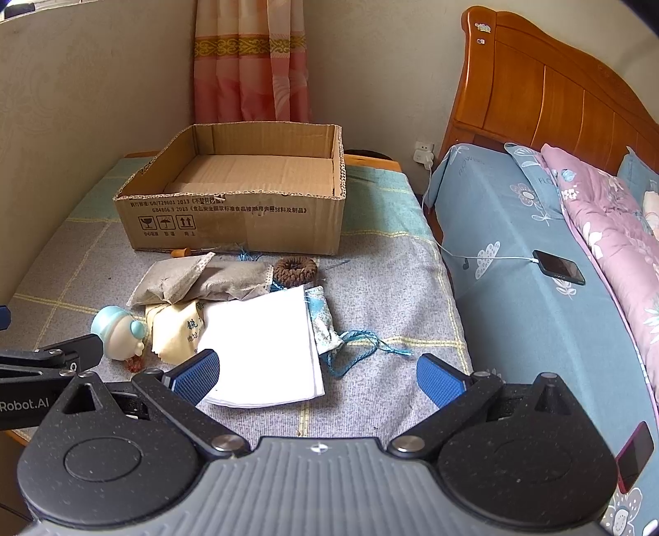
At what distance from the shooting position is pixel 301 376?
0.727ft

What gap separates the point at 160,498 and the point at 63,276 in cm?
39.5

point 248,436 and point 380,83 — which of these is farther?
point 380,83

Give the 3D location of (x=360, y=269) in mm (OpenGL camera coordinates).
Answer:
(44, 15, -332)

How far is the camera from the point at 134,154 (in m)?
0.508

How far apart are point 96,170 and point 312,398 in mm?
554

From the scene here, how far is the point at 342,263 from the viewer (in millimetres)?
337

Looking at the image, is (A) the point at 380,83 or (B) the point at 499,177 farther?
(A) the point at 380,83

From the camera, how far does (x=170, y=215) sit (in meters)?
0.290

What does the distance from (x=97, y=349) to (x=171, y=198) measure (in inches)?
7.24

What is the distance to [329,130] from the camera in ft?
1.495

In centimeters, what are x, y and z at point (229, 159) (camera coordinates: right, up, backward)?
(-15.0, 20.5, -46.7)

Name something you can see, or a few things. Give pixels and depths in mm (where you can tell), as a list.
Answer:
- open cardboard box [239, 223]: 301 mm
- yellowish cloth [175, 330]: 230 mm
- white folded cloth [264, 346]: 241 mm
- brown knitted ring [295, 270]

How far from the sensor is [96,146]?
41.7 cm

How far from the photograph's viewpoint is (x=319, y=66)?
1.007 metres

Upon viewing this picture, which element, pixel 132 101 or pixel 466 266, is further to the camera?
pixel 466 266

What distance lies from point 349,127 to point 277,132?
2.868ft

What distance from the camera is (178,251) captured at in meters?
0.318
